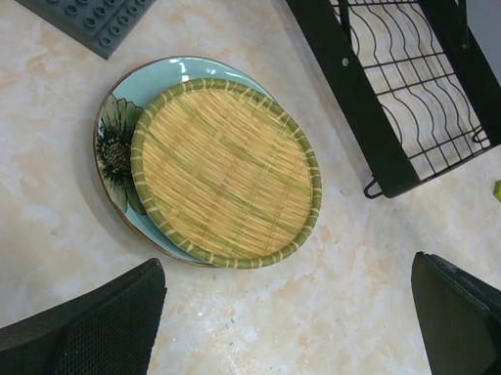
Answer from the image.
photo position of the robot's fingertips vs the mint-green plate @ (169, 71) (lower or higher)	lower
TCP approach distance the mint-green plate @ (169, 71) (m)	0.258
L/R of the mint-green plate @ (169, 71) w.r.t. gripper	left
